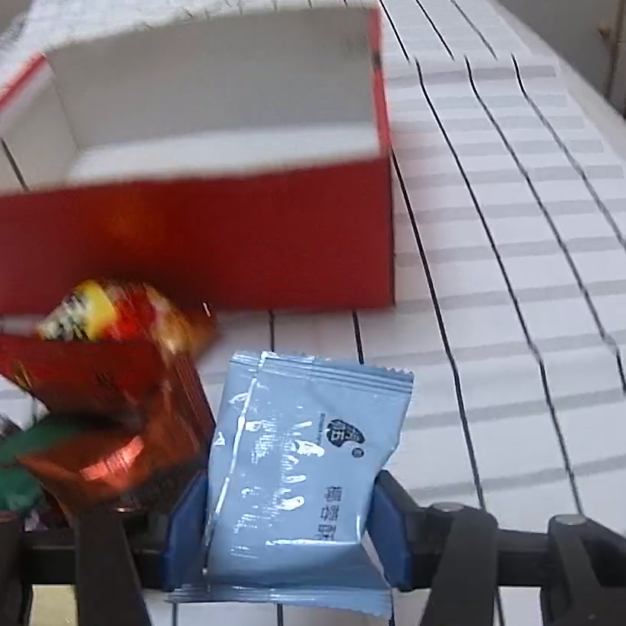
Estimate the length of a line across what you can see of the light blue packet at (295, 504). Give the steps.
Real size: about 5.7 cm
Endpoints: (280, 586), (323, 358)
Size in the image = sqrt((323 - 280)^2 + (586 - 358)^2) = 232 px
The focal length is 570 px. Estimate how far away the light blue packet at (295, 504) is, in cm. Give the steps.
Depth = focal length * real size / size in the image = 570 * 5.7 / 232 = 14.0 cm
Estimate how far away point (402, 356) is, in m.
0.303
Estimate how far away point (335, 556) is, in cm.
12.6
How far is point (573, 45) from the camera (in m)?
0.786
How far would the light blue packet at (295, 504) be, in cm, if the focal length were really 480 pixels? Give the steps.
Depth = focal length * real size / size in the image = 480 * 5.7 / 232 = 11.8 cm
